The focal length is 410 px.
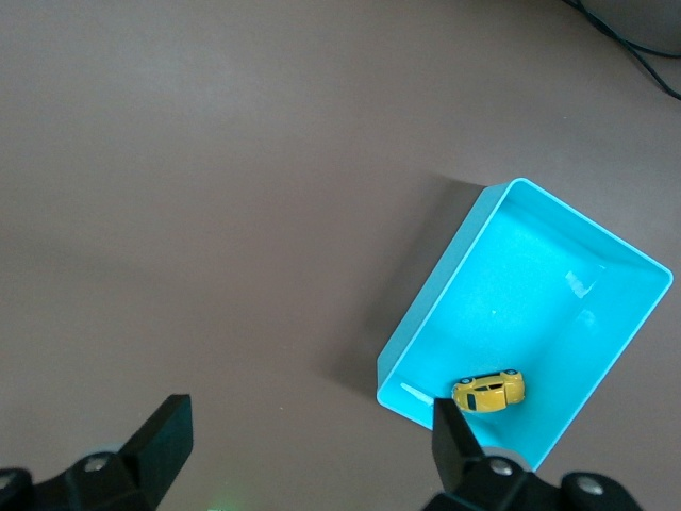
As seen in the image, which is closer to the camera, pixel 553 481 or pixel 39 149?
pixel 39 149

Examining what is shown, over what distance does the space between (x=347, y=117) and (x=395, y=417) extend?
1.451 feet

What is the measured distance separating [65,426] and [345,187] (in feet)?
1.782

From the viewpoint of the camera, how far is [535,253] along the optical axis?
588 millimetres

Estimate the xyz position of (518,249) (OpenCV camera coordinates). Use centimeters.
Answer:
(25.1, -1.1, 58.6)

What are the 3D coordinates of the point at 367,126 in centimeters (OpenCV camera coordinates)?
(3.3, -17.5, 55.0)

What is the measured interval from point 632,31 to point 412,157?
0.331 metres

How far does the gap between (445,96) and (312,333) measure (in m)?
0.375

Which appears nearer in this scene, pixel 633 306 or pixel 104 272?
pixel 633 306

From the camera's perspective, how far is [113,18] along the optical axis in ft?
1.697

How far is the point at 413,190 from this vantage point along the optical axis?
566 millimetres

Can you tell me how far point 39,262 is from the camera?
0.565 metres

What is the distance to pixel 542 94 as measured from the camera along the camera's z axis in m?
0.551

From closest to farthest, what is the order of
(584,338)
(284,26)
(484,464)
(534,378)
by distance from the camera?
(484,464) → (284,26) → (584,338) → (534,378)

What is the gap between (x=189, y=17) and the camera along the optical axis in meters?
0.520

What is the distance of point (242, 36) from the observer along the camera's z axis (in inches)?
20.70

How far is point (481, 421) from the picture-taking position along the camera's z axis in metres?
0.624

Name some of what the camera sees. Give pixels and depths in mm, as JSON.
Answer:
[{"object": "turquoise bin", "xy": [501, 224], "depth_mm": 579}, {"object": "yellow beetle car", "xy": [491, 392], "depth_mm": 591}]
